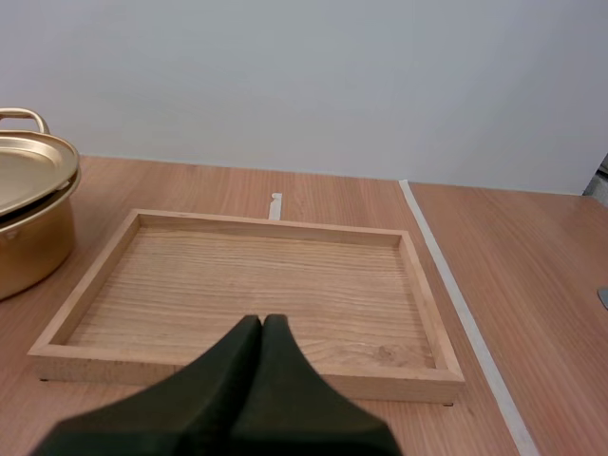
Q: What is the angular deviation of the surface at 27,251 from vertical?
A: 14°.
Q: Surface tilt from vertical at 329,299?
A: 89°.
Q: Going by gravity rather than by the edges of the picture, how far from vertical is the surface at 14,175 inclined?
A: 82°.
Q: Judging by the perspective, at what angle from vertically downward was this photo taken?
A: 55°.
